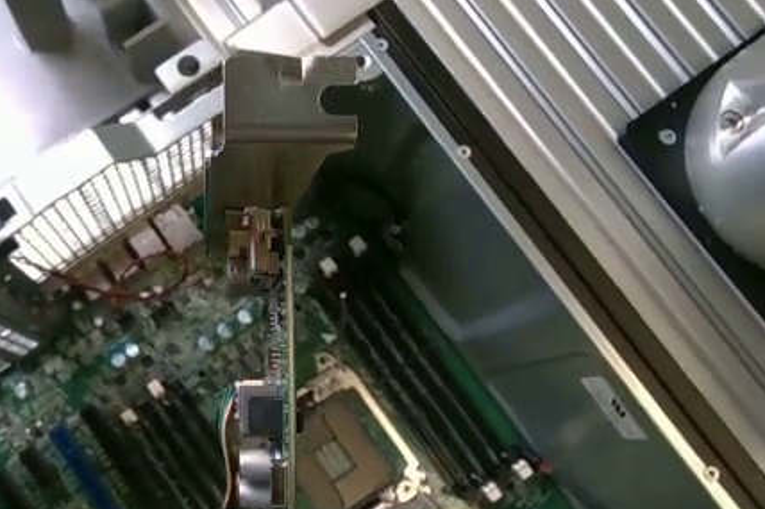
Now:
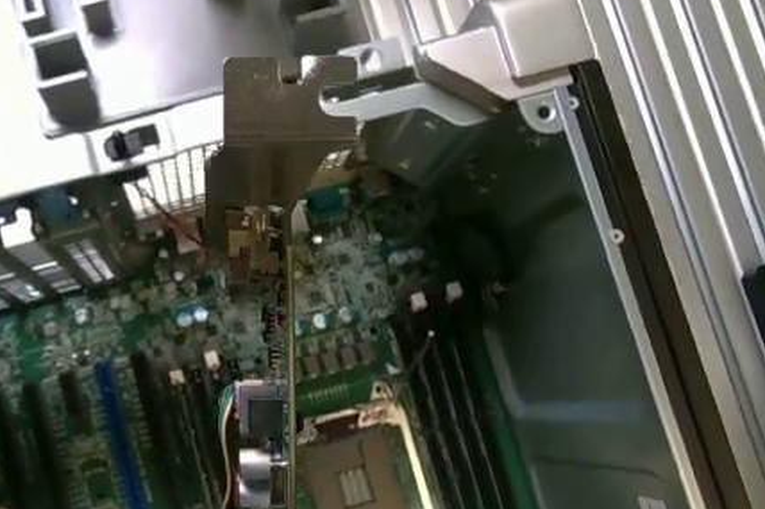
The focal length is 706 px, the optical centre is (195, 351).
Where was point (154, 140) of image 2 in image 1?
[11, 211]
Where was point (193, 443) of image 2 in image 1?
[165, 474]
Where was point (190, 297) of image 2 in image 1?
[117, 337]
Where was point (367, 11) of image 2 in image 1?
[191, 14]
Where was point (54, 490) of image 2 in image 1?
out of view
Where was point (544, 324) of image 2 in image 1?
[443, 249]
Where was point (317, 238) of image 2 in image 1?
hidden
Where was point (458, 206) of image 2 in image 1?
[333, 166]
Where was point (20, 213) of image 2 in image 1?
out of view
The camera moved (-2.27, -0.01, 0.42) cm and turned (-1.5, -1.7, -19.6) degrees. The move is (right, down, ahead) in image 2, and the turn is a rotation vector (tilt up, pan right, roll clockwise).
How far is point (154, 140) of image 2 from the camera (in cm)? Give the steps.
In image 1: (11, 211)
Lens distortion: small
With the camera's turn undone = (11, 211) rotated by (1.5, 1.7, 19.6) degrees = (92, 143)
Shift in x = 92 − 154 = -62 px
Pixels from centre = 92 − 195 = -103 px
Depth = (focal length × move right − pixels from centre × move ahead) / shift = (706 × (-2.27) − (-103) × 0.42) / (-62) = (-1602.62 − (-43.26)) / (-62) = -1559.36 / (-62) = 25.2 cm
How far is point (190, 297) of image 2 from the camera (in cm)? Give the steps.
In image 1: (117, 337)
Lens distortion: small
With the camera's turn undone = (117, 337) rotated by (1.5, 1.7, 19.6) degrees = (150, 297)
Shift in x = 150 − 190 = -40 px
Pixels from centre = 150 − 195 = -45 px
Depth = (focal length × move right − pixels from centre × move ahead) / shift = (706 × (-2.27) − (-45) × 0.42) / (-40) = (-1602.62 − (-18.9)) / (-40) = -1583.72 / (-40) = 39.6 cm
